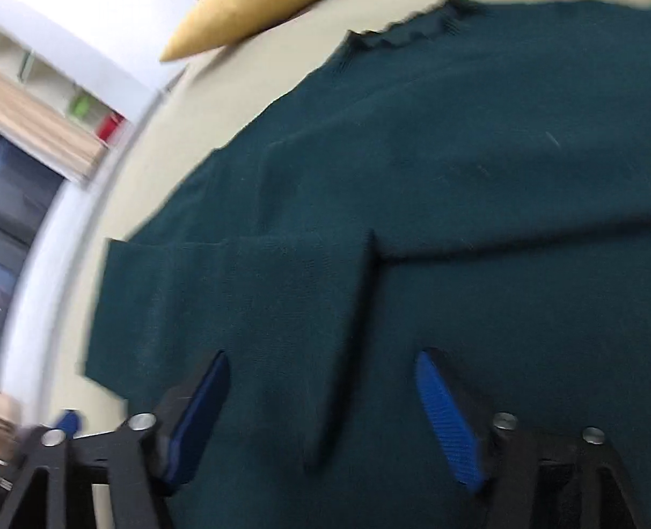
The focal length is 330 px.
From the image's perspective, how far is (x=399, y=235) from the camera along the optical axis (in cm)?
12.0

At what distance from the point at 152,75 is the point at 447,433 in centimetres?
216.4

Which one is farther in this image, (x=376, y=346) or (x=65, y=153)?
(x=65, y=153)

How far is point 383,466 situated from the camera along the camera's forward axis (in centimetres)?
9.0

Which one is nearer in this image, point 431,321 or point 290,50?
point 431,321

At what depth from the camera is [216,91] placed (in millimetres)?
390

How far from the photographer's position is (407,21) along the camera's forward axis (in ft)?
0.621

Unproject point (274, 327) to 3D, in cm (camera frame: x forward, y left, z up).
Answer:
(13.7, 2.1, -2.6)

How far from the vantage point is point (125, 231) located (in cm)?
35.4

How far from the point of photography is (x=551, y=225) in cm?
8.5

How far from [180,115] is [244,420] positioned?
50.0cm

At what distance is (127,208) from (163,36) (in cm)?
188.2

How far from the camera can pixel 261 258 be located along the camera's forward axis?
156mm

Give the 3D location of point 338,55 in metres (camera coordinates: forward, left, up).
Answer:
(0.212, -0.010, 0.155)

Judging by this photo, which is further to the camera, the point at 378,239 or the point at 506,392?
the point at 378,239

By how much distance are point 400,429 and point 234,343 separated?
3.40 inches

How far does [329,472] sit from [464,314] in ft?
0.226

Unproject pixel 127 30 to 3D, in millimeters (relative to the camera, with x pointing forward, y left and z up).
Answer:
(1376, 1192, 1427)

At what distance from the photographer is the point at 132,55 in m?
1.432

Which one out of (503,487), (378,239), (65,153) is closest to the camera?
(503,487)

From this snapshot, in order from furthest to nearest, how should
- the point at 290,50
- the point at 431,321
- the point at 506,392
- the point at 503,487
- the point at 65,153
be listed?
the point at 65,153 → the point at 290,50 → the point at 431,321 → the point at 506,392 → the point at 503,487

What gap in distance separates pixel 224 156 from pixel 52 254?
238.2cm

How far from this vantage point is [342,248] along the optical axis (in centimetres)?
12.9
